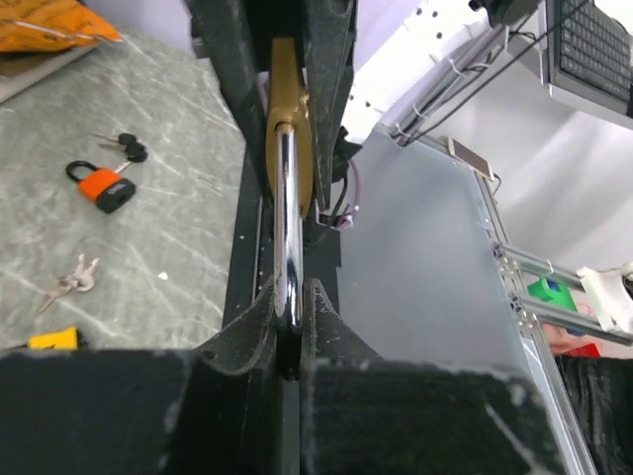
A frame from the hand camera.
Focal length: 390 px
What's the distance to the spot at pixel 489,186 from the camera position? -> 95.1 centimeters
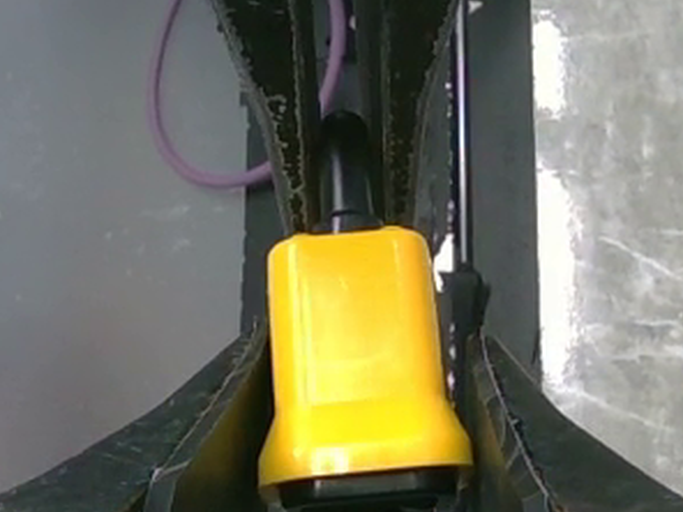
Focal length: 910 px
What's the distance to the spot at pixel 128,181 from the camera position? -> 54.0 centimeters
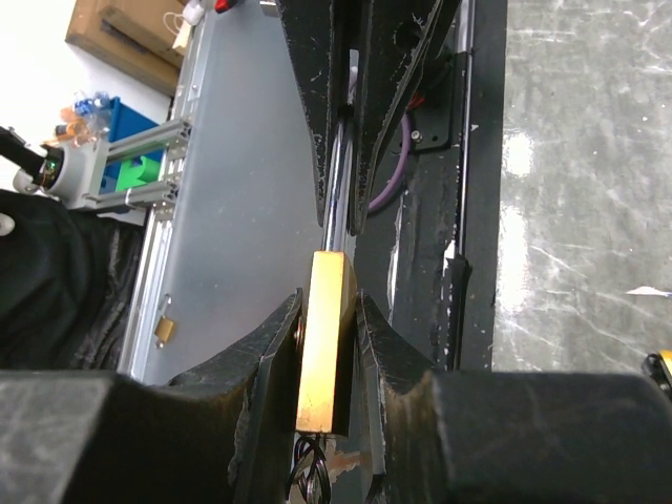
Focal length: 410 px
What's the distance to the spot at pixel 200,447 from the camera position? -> 5.1 centimeters
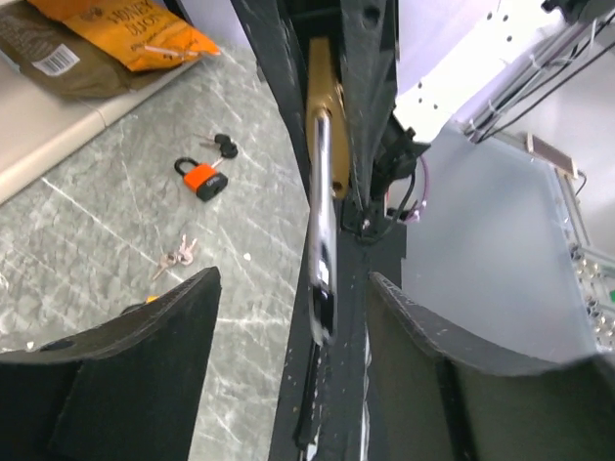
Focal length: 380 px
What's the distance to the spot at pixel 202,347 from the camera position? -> 12.4 centimeters
